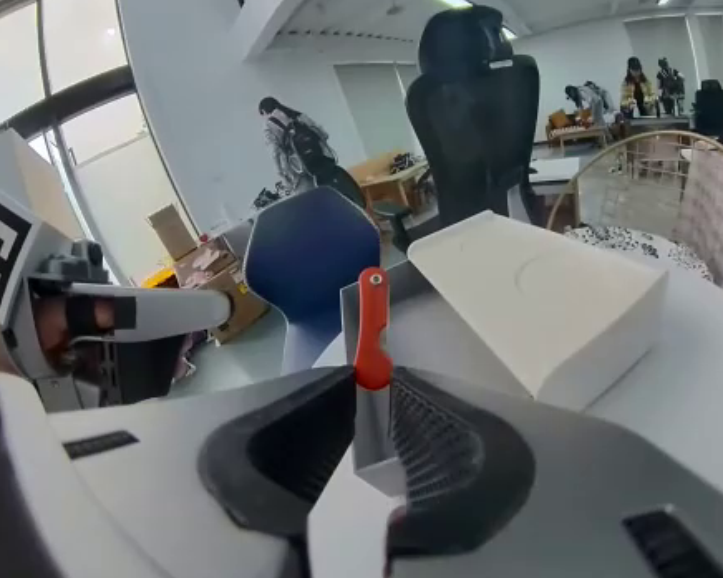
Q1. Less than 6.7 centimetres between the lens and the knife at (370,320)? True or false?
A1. false

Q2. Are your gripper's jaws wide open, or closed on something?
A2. Closed on something

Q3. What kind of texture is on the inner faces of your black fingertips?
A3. Ridged

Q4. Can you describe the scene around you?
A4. You are in a bright indoor room with white walls and tall windows on the left, and a white box rests on a white surface in front of you. A blue chair and a tall black office chair stand beyond it. Several people are in the background near tables, and cardboard boxes sit on the floor to the left.

